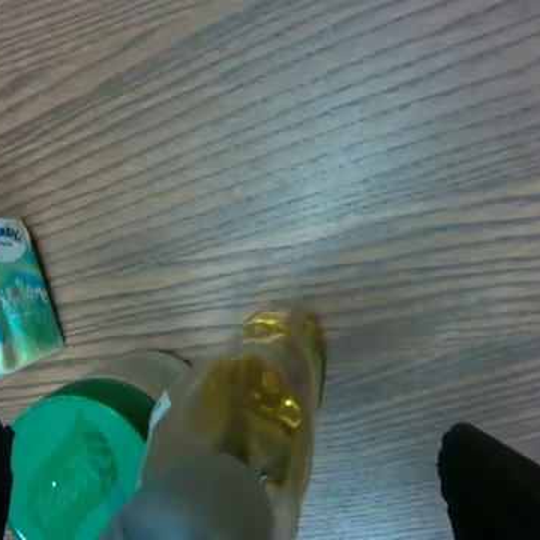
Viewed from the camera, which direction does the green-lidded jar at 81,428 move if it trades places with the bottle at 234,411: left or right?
right

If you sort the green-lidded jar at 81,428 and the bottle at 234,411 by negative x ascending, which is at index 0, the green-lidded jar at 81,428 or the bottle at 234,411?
the bottle

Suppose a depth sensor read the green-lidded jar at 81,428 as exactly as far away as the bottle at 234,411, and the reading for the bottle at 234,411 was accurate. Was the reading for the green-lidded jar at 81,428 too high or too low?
too low

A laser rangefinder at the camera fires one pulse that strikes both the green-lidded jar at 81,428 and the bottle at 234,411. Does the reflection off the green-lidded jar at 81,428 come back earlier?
no

